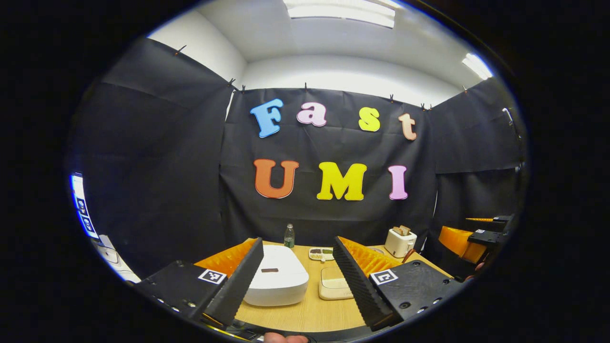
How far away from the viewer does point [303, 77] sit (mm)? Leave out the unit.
1220
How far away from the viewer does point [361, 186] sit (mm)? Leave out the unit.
961
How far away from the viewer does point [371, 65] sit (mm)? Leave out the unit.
1252
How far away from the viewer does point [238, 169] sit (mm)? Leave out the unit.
976
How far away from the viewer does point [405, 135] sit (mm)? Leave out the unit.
981
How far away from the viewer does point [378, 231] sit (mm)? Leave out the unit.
893
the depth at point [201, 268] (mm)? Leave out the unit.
62
